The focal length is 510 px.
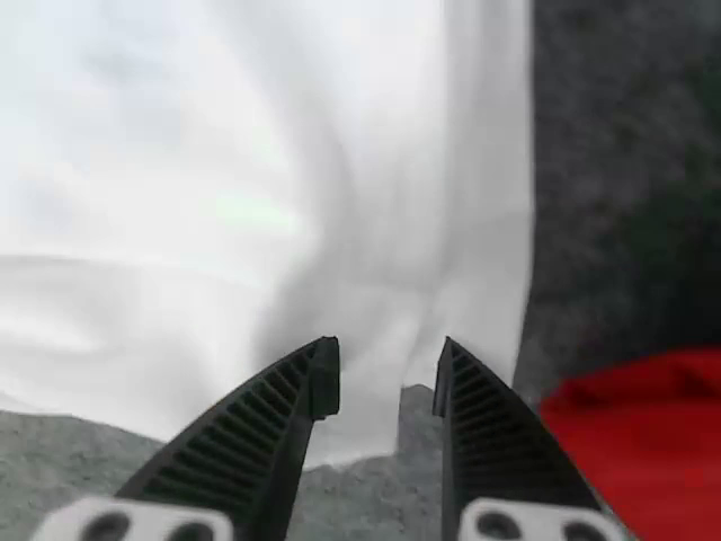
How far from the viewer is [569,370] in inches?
5.65

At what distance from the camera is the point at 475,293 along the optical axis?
0.428 ft

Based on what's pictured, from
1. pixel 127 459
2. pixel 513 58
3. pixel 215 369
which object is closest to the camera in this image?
pixel 513 58

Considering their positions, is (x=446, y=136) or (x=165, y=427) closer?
(x=446, y=136)

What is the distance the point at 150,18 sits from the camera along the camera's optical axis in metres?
0.11

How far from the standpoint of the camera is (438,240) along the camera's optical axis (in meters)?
0.13

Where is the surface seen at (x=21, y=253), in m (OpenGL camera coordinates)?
(-0.092, 0.005, -0.134)

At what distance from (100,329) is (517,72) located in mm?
128

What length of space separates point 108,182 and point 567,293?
0.386 ft

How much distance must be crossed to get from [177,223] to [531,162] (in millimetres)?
87

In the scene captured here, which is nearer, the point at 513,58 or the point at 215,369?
the point at 513,58

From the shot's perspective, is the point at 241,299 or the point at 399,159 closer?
the point at 399,159

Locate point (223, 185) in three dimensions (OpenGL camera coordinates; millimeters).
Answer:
(-36, 21, -122)

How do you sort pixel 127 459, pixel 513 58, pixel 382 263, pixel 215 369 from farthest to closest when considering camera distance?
pixel 127 459 > pixel 215 369 > pixel 382 263 > pixel 513 58

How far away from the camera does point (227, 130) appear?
11.6 cm

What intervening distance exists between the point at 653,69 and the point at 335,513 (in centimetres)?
16.2

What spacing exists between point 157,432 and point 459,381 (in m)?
0.11

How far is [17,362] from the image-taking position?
0.15m

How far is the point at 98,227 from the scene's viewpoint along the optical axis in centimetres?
12.9

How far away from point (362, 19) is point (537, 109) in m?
0.04

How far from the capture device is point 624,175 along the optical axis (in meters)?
0.12

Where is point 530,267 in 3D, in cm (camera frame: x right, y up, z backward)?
(4.0, 0.1, -12.9)

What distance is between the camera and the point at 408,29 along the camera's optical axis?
0.10 meters
